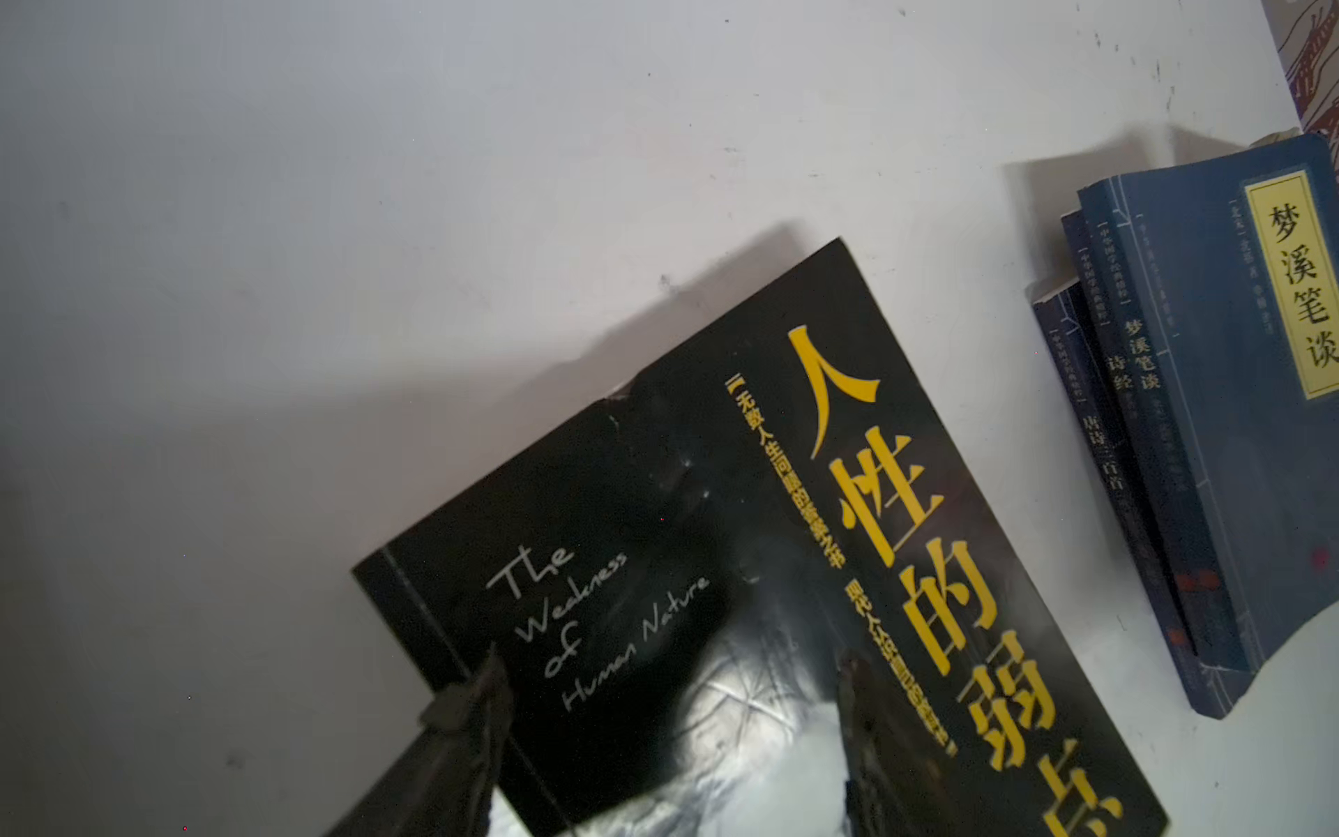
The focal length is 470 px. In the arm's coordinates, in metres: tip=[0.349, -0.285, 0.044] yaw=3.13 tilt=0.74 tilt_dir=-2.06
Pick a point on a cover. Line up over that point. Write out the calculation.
Cover: pixel (652, 507)
Where the gripper would land: (642, 655)
Error right in the picture ≈ 0.002 m
Error up in the picture ≈ 0.031 m
Picture right, in the arm's axes = (cos(yaw), sin(yaw)) = (cos(3.13), sin(3.13)) = (-1.000, 0.012)
Picture up, in the arm's axes = (-sin(yaw), cos(yaw)) = (-0.012, -1.000)
Move = error right × picture right + error up × picture up = 0.002 × (-1.000, 0.012) + 0.031 × (-0.012, -1.000) = (-0.002, -0.031) m
New position = tip + move = (0.349, -0.285) + (-0.002, -0.031) = (0.347, -0.316) m
Length of the move = √((-0.002)² + (-0.031)²) = 0.031 m
Already lined up (within 0.02 m)? 0.031 ≥ 0.02, so no
